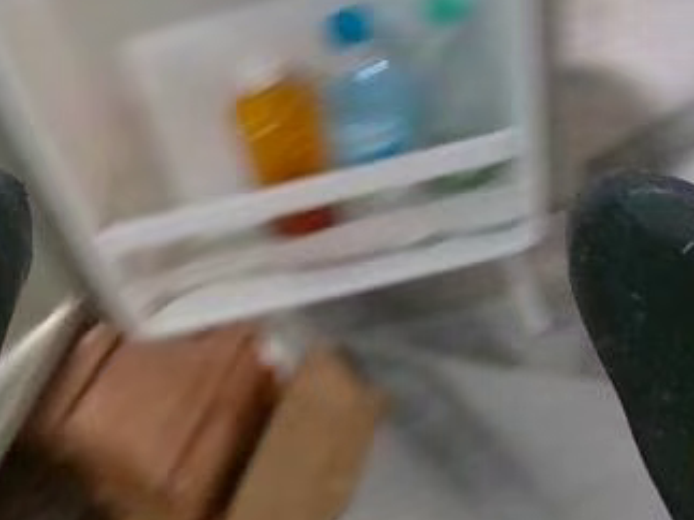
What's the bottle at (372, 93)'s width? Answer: roughly 2.4 inches
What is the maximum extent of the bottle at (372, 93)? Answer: roughly 4.1 inches
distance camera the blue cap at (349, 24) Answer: roughly 23.4 inches
